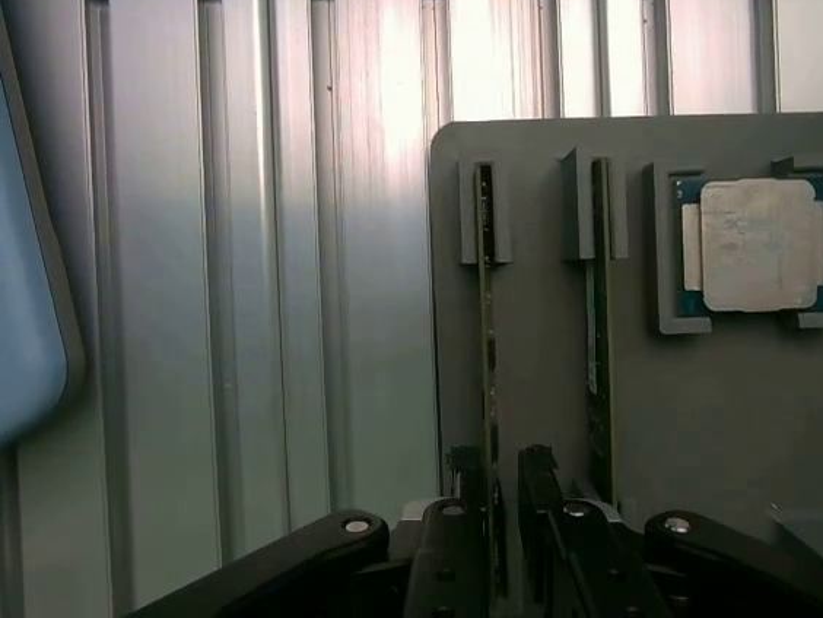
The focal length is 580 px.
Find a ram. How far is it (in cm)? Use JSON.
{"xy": [488, 313], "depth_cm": 18.7}
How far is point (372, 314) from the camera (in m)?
0.205
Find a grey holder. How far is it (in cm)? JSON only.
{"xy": [701, 412], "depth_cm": 20.0}
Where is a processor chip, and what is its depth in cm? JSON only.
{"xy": [750, 247], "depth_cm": 18.7}
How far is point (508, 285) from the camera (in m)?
0.199
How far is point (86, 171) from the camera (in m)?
0.202
